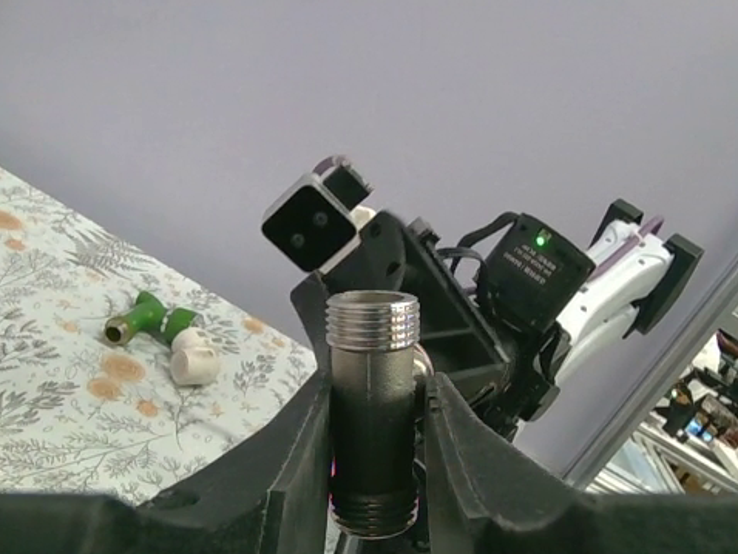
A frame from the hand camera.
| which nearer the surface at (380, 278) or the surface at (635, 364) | surface at (380, 278) |
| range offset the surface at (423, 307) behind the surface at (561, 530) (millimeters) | 244 |
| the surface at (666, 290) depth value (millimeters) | 550 |
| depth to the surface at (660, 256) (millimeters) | 516 |
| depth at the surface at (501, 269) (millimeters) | 355 |
